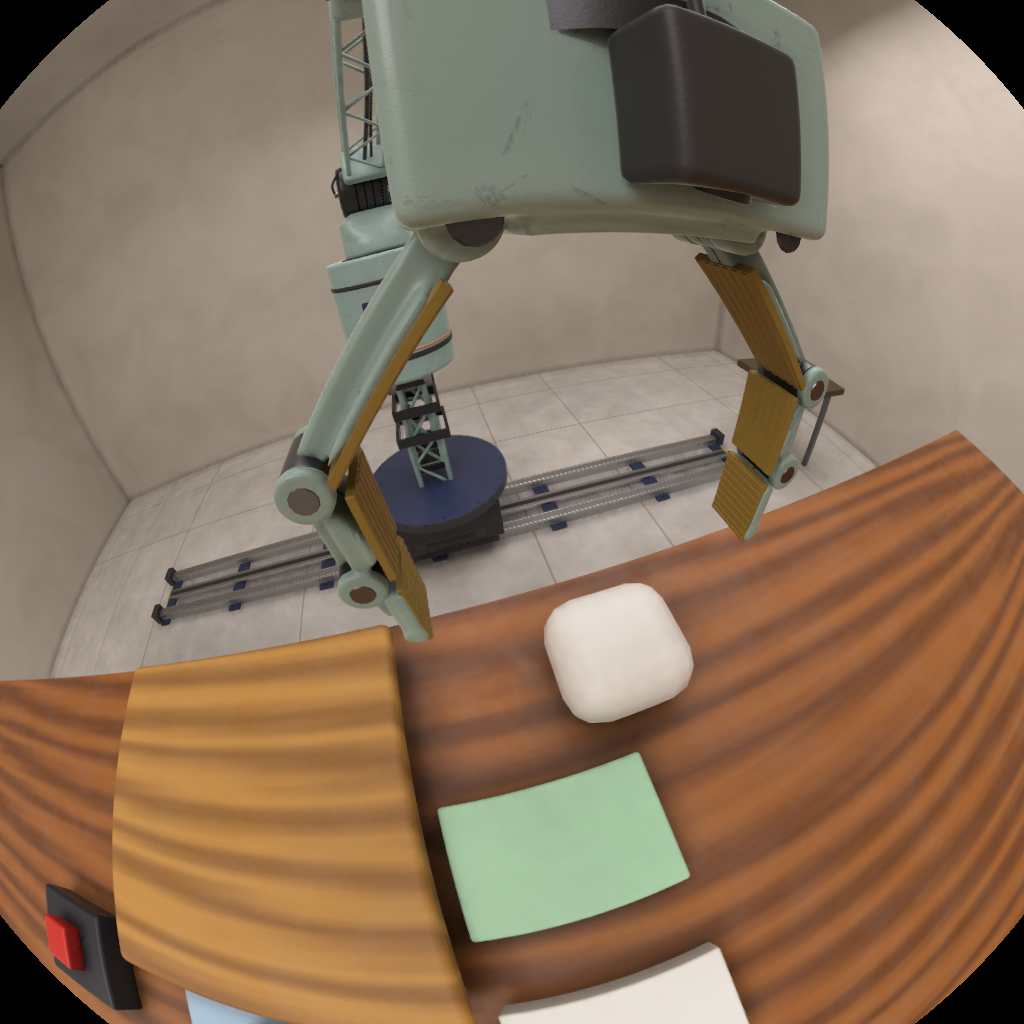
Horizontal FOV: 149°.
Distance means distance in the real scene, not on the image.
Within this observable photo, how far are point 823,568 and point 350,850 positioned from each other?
480mm

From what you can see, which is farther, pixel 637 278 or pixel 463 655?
pixel 637 278

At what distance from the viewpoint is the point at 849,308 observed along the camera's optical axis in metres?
1.353

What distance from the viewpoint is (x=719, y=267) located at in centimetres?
10.9

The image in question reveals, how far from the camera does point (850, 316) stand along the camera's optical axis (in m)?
1.368

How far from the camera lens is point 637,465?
1642 mm

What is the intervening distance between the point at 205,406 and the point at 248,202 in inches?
50.41

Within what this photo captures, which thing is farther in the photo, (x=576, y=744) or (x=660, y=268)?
(x=660, y=268)

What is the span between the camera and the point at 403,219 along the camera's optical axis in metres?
0.055

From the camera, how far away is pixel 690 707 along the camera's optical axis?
253mm

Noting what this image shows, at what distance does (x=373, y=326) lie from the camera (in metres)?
0.093

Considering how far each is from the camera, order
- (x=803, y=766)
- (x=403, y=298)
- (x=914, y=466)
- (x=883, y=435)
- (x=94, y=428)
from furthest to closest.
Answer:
1. (x=94, y=428)
2. (x=883, y=435)
3. (x=914, y=466)
4. (x=803, y=766)
5. (x=403, y=298)

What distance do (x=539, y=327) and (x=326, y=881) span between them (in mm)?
2517

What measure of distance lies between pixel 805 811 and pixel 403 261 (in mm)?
382

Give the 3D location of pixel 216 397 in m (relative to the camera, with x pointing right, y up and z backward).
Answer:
(-1.850, 0.717, -1.902)

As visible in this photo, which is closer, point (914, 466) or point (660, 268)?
point (914, 466)

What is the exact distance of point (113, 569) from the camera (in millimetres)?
1512

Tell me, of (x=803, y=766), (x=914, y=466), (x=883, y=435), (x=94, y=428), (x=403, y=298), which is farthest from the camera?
(x=94, y=428)

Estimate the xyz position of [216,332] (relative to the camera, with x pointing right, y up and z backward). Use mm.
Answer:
(-1715, 1042, -1659)

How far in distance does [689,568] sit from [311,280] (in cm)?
225.8

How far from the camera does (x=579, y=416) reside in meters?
2.003

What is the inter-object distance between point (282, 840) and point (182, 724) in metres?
0.149

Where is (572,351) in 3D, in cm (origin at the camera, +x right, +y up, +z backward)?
(39.5, 104.8, -240.2)
